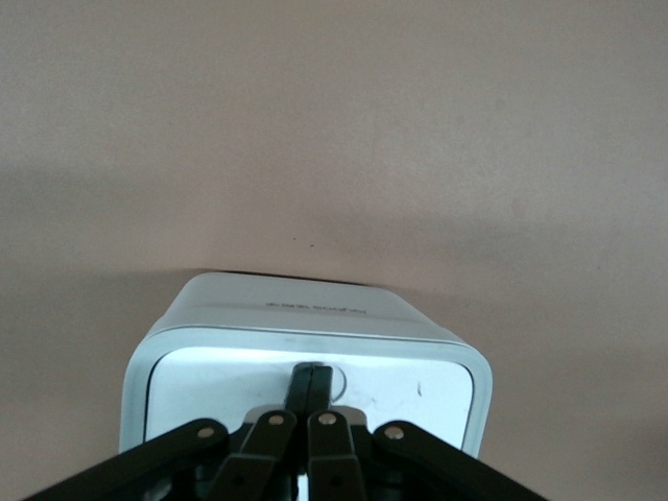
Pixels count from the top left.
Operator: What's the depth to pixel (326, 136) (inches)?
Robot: Approximately 9.7 inches.
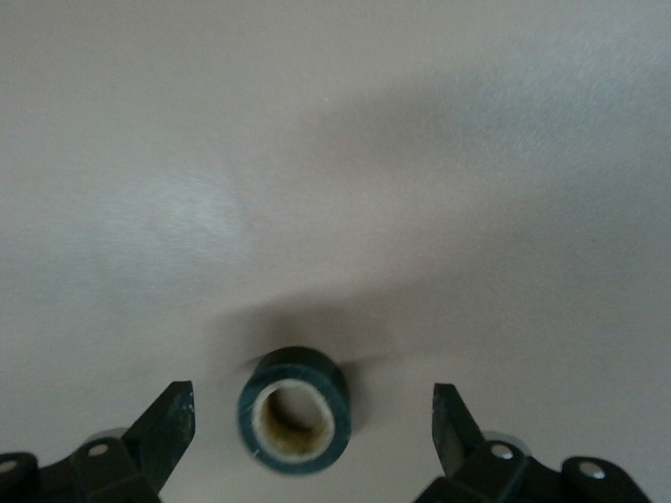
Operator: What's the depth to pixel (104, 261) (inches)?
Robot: Approximately 6.9 inches.
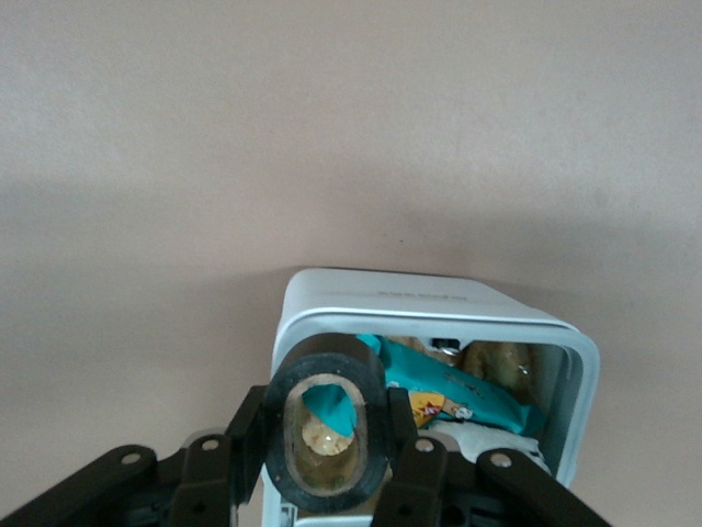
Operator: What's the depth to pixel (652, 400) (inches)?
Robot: Approximately 13.4 inches.
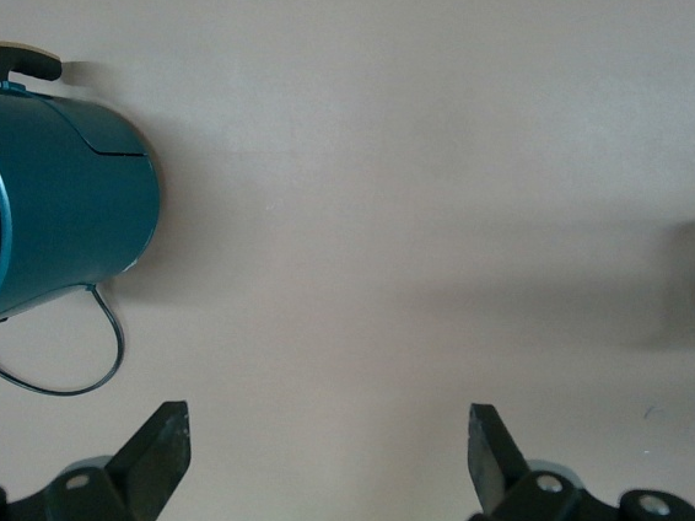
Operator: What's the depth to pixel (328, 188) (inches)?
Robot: Approximately 23.5 inches.
